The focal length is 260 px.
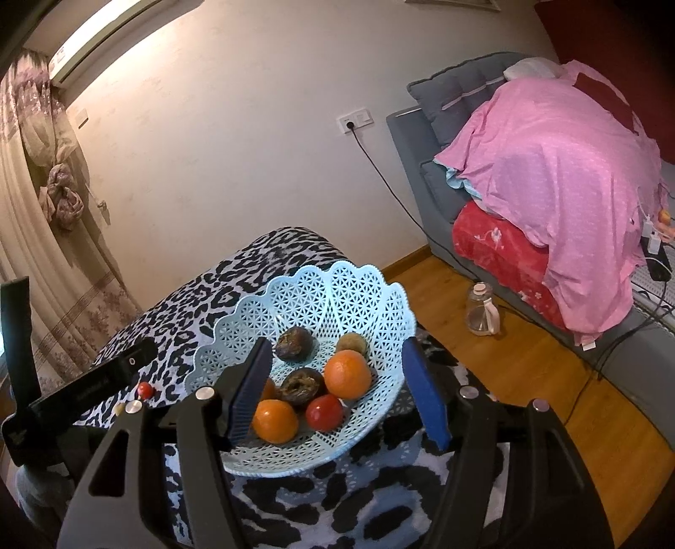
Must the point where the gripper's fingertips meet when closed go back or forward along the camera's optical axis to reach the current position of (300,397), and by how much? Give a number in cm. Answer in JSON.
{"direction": "forward", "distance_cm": 5.8}

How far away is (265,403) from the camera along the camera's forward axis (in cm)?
17.6

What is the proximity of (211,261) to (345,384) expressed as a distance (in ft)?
4.093

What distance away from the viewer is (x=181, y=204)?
1085mm

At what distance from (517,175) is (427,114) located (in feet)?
1.986

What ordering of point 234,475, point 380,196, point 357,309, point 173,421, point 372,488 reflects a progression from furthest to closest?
point 380,196 → point 357,309 → point 234,475 → point 372,488 → point 173,421

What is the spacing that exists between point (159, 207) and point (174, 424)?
1349mm

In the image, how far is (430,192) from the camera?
1.205 m

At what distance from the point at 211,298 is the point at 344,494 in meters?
0.422

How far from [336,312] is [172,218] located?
3.955 feet

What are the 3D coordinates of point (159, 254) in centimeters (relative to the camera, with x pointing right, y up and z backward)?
(-92.2, 12.0, -114.0)

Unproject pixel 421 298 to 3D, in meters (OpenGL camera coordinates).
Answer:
(0.446, -0.110, -1.283)

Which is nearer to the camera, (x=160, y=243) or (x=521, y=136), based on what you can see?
(x=521, y=136)

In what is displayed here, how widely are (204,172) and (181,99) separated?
424 mm

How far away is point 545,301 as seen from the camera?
0.690m

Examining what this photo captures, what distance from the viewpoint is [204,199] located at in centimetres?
111.3

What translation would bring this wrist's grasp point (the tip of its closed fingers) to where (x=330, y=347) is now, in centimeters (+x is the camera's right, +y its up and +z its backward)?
(-0.5, -3.4, -12.2)

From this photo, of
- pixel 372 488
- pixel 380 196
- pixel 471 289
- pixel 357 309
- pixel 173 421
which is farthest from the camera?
pixel 380 196

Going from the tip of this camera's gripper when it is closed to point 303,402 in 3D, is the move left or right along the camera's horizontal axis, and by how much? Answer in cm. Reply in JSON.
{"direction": "left", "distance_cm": 2.5}

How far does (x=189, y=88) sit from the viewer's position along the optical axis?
0.861 meters

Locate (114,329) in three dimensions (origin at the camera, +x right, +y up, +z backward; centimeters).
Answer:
(-104.8, -25.1, -89.0)

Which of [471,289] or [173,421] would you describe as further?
[471,289]

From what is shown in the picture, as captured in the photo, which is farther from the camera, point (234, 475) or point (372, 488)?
point (234, 475)

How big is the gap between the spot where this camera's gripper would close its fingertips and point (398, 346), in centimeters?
7.4

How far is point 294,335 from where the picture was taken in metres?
0.249

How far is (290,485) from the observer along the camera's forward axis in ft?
0.471

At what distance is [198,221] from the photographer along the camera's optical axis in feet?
3.746
